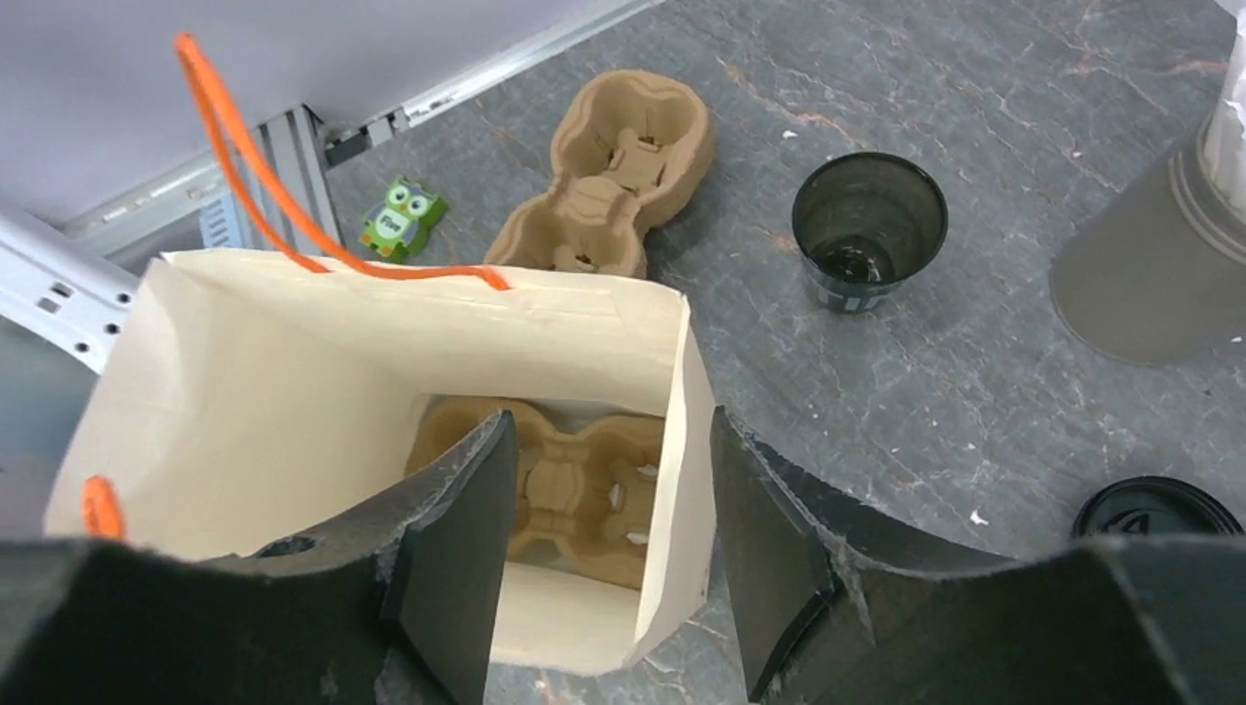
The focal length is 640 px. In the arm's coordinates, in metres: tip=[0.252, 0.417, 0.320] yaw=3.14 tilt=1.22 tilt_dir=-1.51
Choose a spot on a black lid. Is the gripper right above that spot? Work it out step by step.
Black lid: at (1143, 505)
Going straight down, the gripper lands at: (695, 519)
Error right in the picture ≈ 0.270 m
Error up in the picture ≈ 0.002 m
Picture right, in the arm's axes = (cos(yaw), sin(yaw)) = (cos(3.14), sin(3.14)) = (-1.000, 0.002)
Picture up, in the arm's axes = (-sin(yaw), cos(yaw)) = (-0.002, -1.000)
Move = error right · picture right + error up · picture up = 0.270 · (-1.000, 0.002) + 0.002 · (-0.002, -1.000) = (-0.270, -0.001) m
Goal = tip + move = (0.252, 0.417) + (-0.270, -0.001) = (-0.018, 0.416) m
Distance to move = √((-0.270)² + (-0.001)²) = 0.270 m
Lined up (within 0.02 m)? 0.270 ≥ 0.02, so no
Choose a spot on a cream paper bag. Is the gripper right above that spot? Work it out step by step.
Cream paper bag: at (278, 367)
Going straight down, the gripper lands at: (695, 519)
Error right in the picture ≈ -0.184 m
Error up in the picture ≈ 0.059 m
Picture right, in the arm's axes = (cos(yaw), sin(yaw)) = (cos(3.14), sin(3.14)) = (-1.000, 0.002)
Picture up, in the arm's axes = (-sin(yaw), cos(yaw)) = (-0.002, -1.000)
Move = error right · picture right + error up · picture up = -0.184 · (-1.000, 0.002) + 0.059 · (-0.002, -1.000) = (0.184, -0.059) m
Goal = tip + move = (0.252, 0.417) + (0.184, -0.059) = (0.436, 0.358) m
Distance to move = √(0.184² + (-0.059)²) = 0.193 m
Lined up (within 0.02 m)? 0.193 ≥ 0.02, so no
